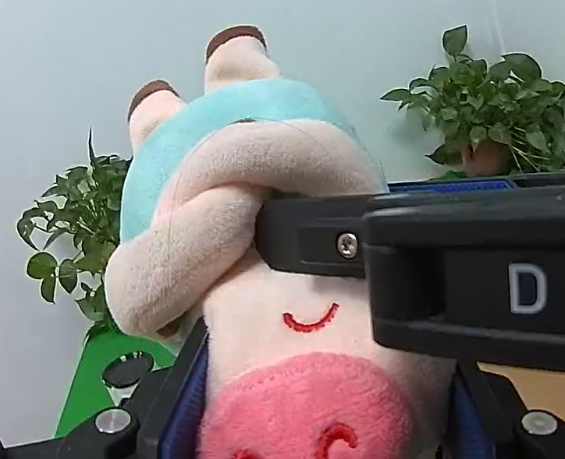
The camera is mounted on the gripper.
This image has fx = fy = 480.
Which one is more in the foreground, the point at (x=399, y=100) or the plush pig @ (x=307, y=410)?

The plush pig @ (x=307, y=410).

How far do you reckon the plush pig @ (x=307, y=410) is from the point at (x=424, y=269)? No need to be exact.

36 mm.

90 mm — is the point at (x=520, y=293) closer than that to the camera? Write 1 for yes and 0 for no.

1

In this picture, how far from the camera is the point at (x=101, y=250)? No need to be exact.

945 mm.

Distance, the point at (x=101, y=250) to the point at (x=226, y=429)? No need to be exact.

930 mm.

